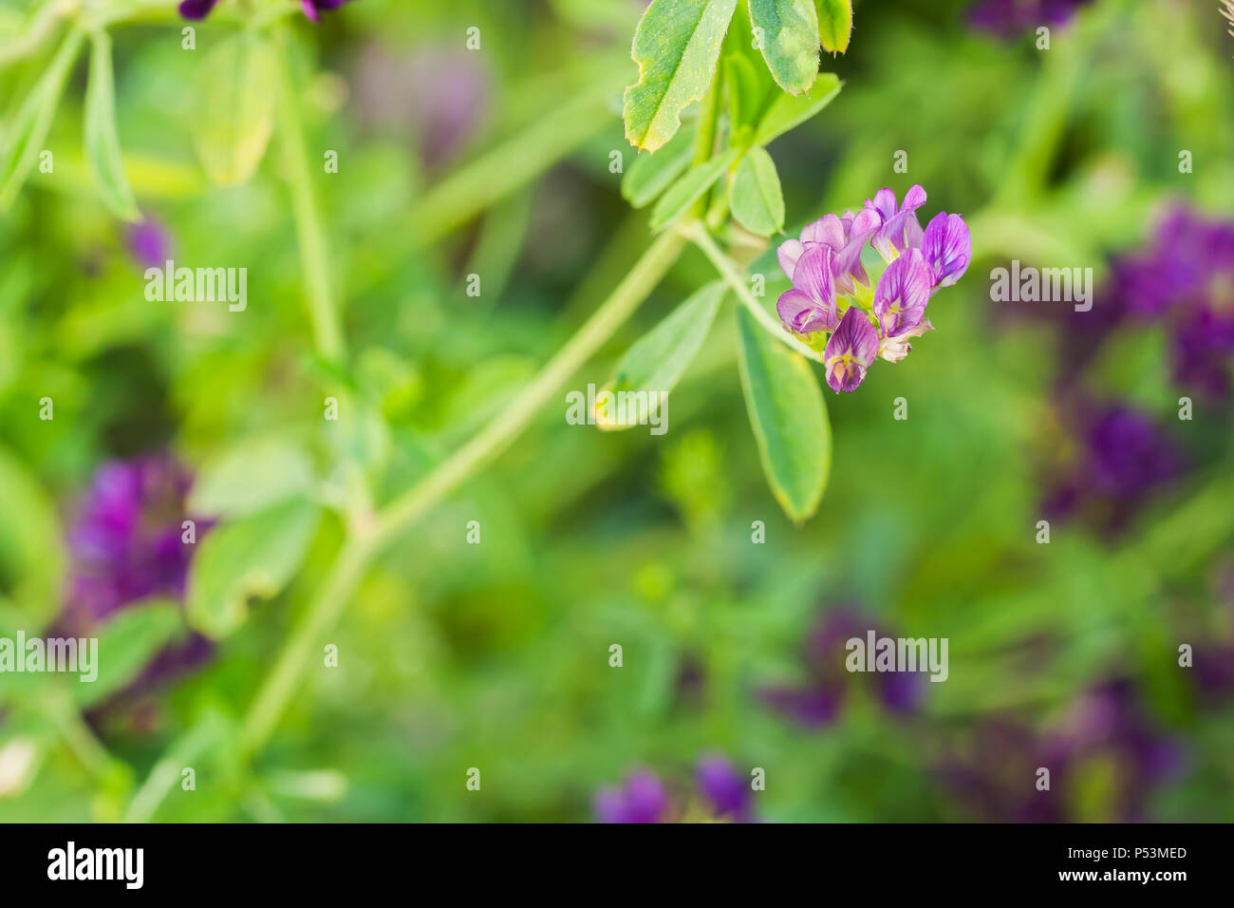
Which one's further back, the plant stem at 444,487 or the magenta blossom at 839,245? The plant stem.
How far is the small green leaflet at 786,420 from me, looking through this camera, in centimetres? 17.6 cm.
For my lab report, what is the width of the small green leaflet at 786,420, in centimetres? 0.7 cm.
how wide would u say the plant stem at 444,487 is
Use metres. 0.003 m.
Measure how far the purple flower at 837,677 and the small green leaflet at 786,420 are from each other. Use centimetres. 9.5 cm.
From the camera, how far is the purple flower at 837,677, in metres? 0.262 m.
